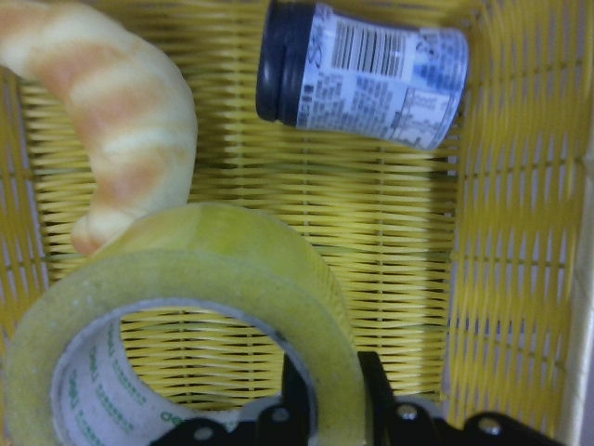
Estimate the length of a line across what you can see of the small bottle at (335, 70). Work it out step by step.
Real span ≈ 7.6 cm
Edges: (260, 57), (463, 92)
Span in pixels = √((463 - 260)² + (92 - 57)²) = 206 px
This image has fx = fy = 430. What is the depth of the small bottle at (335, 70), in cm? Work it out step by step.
Depth = focal length · real span / span in pixels = 430 · 7.6 / 206 = 15.9 cm
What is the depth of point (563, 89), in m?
0.165
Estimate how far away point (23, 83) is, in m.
0.201
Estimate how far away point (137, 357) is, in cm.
23.6
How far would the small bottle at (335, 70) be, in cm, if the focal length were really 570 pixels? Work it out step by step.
Depth = focal length · real span / span in pixels = 570 · 7.6 / 206 = 21.0 cm
